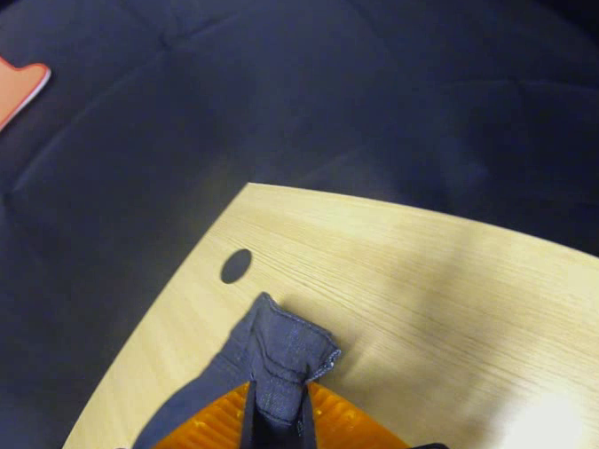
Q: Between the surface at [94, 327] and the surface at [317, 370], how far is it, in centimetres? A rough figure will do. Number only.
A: 35
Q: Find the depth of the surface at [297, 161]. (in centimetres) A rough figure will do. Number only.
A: 47
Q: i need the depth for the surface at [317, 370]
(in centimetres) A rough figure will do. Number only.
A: 14
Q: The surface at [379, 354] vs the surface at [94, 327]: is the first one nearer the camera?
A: yes
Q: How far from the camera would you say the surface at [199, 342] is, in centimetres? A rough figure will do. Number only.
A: 27
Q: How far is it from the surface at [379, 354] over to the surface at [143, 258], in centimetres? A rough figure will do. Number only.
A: 33
